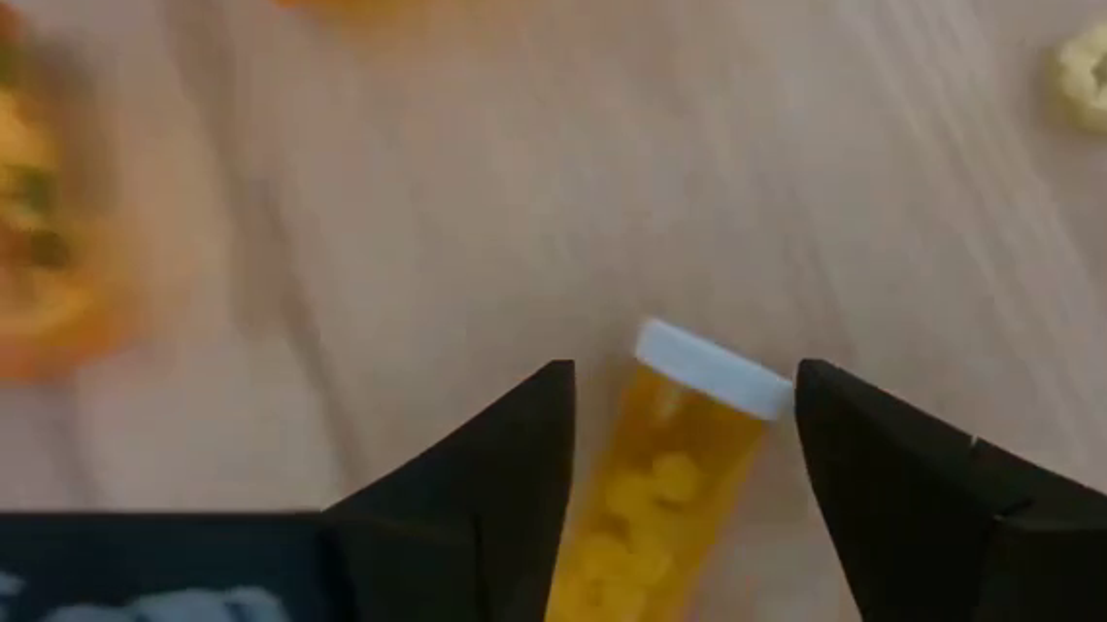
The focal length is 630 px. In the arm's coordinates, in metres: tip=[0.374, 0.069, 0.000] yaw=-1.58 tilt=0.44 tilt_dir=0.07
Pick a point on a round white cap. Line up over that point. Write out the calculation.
Round white cap: at (692, 360)
Going straight down, the gripper lands at: (685, 382)
Error right in the image ≈ 0.000 m
Error up in the image ≈ 0.005 m
Image right, in the arm's axes = (cos(yaw), sin(yaw)) = (cos(-1.58), sin(-1.58)) = (-0.009, -1.000)
Image up, in the arm's axes = (-sin(yaw), cos(yaw)) = (1.000, -0.009)
Move = error right * image right + error up * image up = 0.000 * (-0.009, -1.000) + 0.005 * (1.000, -0.009) = (0.005, 0.000) m
Goal = tip + move = (0.374, 0.069) + (0.005, 0.000) = (0.379, 0.069) m
Length of the move = sqrt(0.005^2 + 0.000^2) = 0.005 m
Lined up before the move (within 0.02 m)? 0.005 < 0.02, so yes
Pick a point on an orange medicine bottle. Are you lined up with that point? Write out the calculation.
Orange medicine bottle: at (618, 543)
Going straight down, the gripper lands at: (685, 382)
Error right in the image ≈ -0.012 m
Error up in the image ≈ -0.028 m
Image right, in the arm's axes = (cos(yaw), sin(yaw)) = (cos(-1.58), sin(-1.58)) = (-0.009, -1.000)
Image up, in the arm's axes = (-sin(yaw), cos(yaw)) = (1.000, -0.009)
Move = error right * image right + error up * image up = -0.012 * (-0.009, -1.000) + (-0.028) * (1.000, -0.009) = (-0.028, 0.012) m
Goal = tip + move = (0.374, 0.069) + (-0.028, 0.012) = (0.346, 0.081) m
Length of the move = sqrt((-0.028)^2 + 0.012^2) = 0.030 m
Lined up (within 0.02 m)? 0.030 >= 0.02, so no
